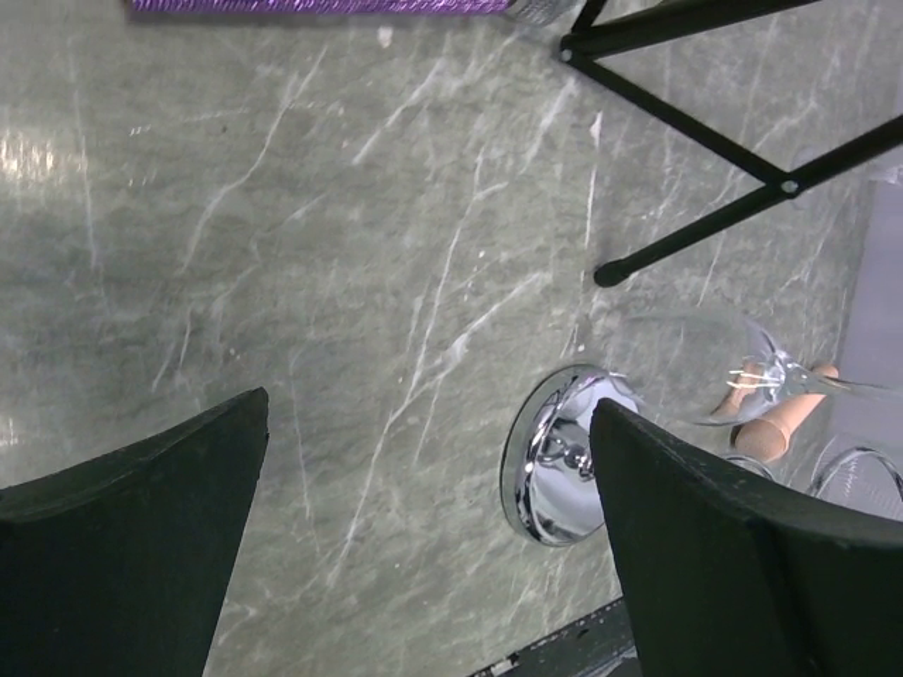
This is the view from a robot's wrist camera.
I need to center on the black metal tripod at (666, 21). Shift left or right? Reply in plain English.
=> From what I can see, right.
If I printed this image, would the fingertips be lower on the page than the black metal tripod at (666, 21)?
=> Yes.
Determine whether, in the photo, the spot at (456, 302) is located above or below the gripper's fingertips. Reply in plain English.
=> In the photo, the spot at (456, 302) is above the gripper's fingertips.
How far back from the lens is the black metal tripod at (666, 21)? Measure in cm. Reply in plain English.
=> It's 29cm away.
